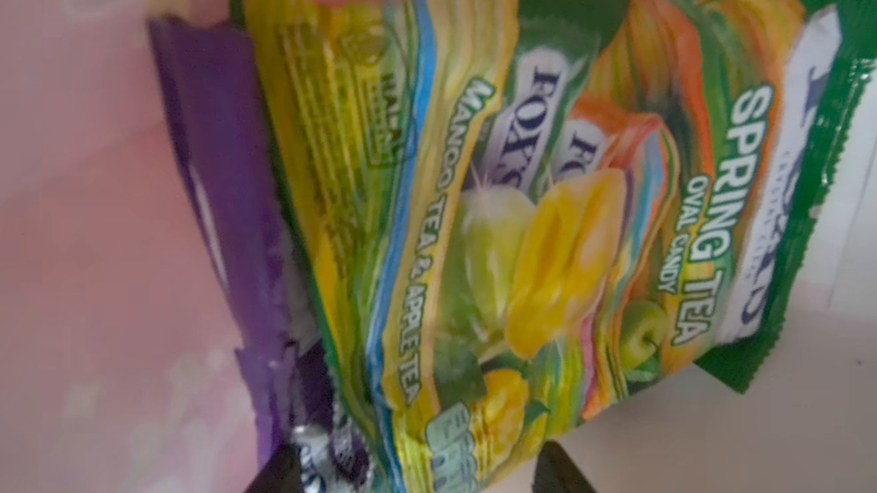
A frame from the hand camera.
If I crop a thin strip at a time from the right side, which of the purple foil packet near (247, 194) or the green packet near (558, 153) stays in the picture longer?
=> The purple foil packet
Counting items across the picture from one side, which side, right or left, should you count from for the green packet near (558, 153) to be counted after the purple foil packet near (247, 194)?
=> Left
